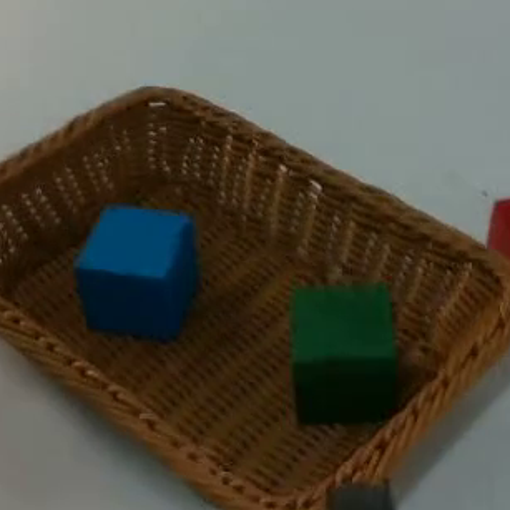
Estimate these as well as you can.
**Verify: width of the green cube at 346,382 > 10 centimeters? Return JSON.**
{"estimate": false}

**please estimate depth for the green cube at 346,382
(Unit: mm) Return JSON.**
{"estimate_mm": 483}

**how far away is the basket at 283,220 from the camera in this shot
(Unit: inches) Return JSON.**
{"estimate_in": 23.3}

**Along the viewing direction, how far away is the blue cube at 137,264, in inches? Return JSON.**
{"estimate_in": 20.5}

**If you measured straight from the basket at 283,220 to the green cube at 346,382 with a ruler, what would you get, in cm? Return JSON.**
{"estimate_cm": 14.2}

